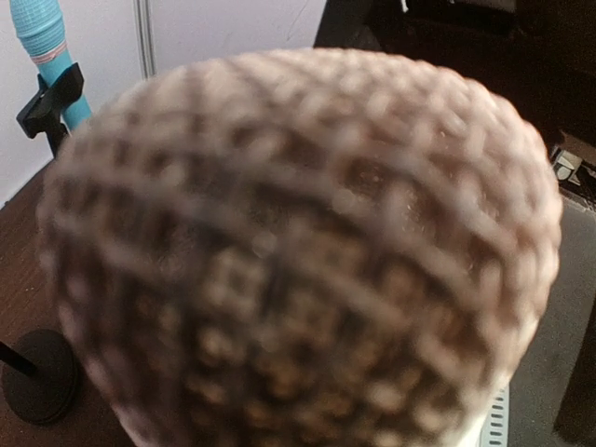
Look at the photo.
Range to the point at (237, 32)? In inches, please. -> 23.4 inches, roughly.
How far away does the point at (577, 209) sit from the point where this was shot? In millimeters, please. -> I'd estimate 571 millimeters.
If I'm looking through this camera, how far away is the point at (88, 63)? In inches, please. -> The point at (88, 63) sits about 19.9 inches away.
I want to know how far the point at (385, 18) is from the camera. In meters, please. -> It's roughly 0.071 meters from the lens.
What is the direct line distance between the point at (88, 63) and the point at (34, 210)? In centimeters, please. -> approx 35.5 centimeters
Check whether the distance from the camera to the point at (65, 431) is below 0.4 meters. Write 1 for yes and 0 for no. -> 1
